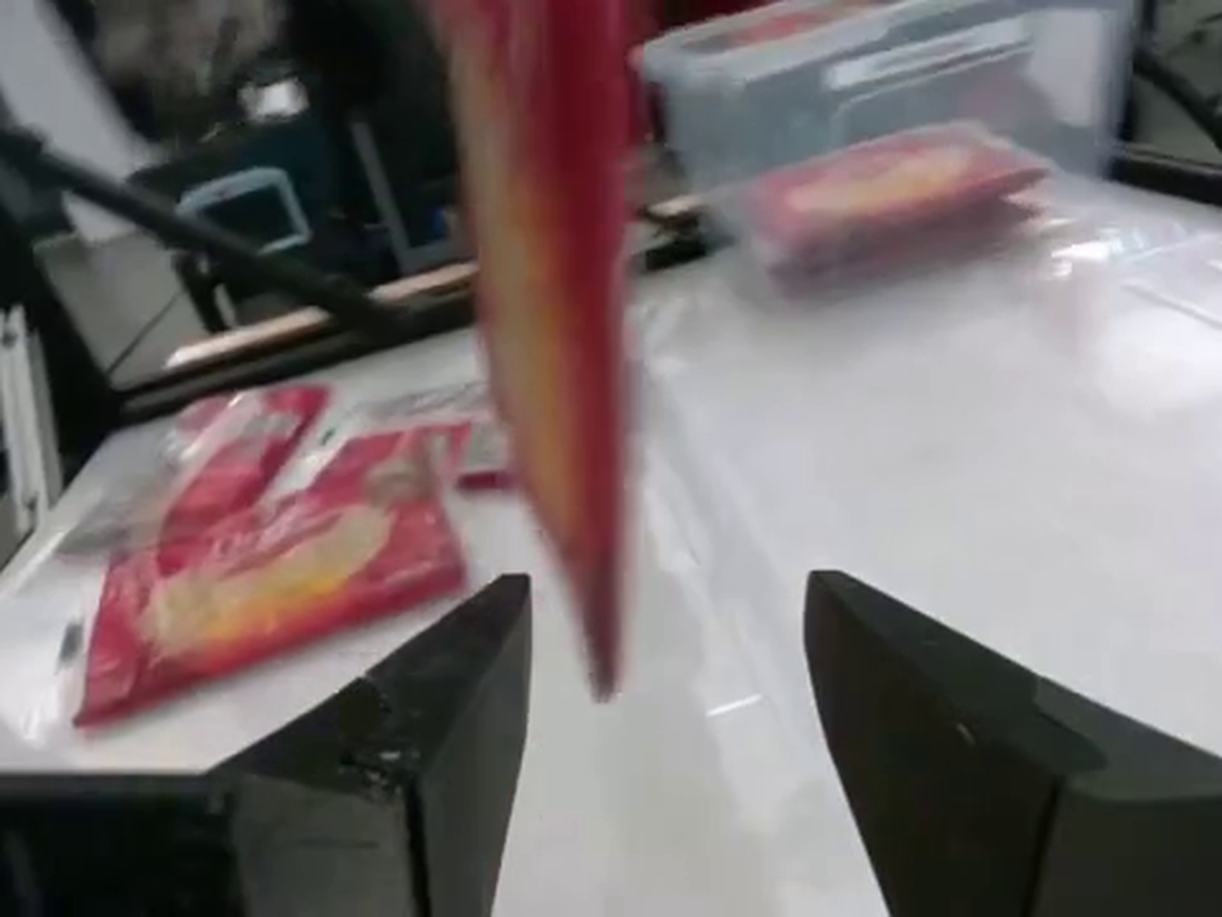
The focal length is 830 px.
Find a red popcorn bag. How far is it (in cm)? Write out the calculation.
Location: (337, 556)
Edges: (93, 632), (439, 503)
Apparent span = sqrt((439 - 93)^2 + (632 - 503)^2) = 369 px
True span ≈ 15.3 cm
Depth = focal length * true span / apparent span = 830 * 15.3 / 369 = 34.4 cm
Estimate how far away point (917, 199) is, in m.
0.45
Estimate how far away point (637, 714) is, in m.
0.26
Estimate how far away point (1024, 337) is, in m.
0.39
